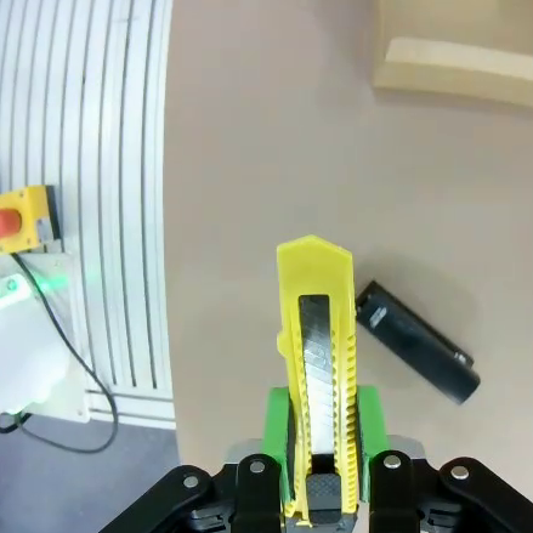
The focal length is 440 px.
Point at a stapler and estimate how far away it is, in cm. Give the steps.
Pixel: (415, 344)
Edge pixels: (403, 360), (430, 326)
Apparent span = sqrt((430 - 403)**2 + (360 - 326)**2) = 43 px
True span ~ 3.4 cm
Distance = focal length * true span / apparent span = 440 * 3.4 / 43 = 34.8 cm
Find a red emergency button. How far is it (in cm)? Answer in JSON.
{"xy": [5, 221], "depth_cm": 40.5}
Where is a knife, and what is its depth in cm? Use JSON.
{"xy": [316, 353], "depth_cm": 12.7}
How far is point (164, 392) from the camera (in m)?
0.547
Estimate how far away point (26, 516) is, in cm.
149.2
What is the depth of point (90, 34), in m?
0.437
